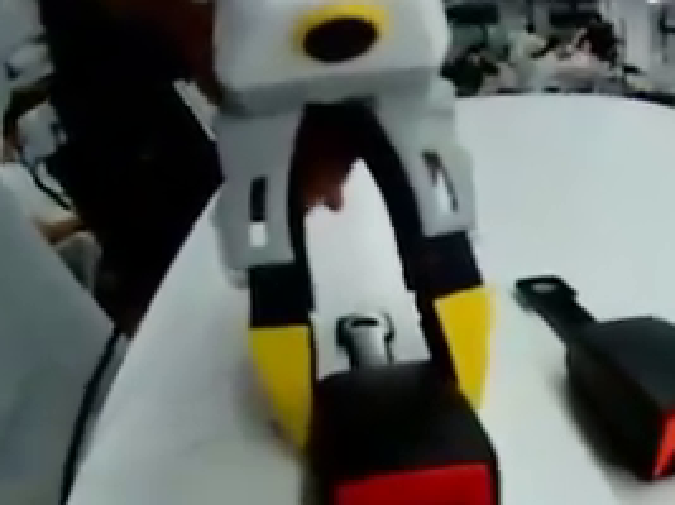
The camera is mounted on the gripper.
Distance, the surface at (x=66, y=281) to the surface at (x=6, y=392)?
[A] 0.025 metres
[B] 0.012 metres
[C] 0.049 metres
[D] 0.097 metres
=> [D]
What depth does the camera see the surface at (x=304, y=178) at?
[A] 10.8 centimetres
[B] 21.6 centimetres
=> [B]
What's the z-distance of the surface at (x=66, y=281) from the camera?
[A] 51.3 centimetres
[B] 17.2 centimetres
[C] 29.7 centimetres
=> [C]
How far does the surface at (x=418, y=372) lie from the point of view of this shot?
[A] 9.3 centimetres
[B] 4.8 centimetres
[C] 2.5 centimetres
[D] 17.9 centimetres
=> [D]
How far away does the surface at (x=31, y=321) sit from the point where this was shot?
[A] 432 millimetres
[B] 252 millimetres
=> [B]
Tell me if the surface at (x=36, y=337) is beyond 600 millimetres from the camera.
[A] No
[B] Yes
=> [A]
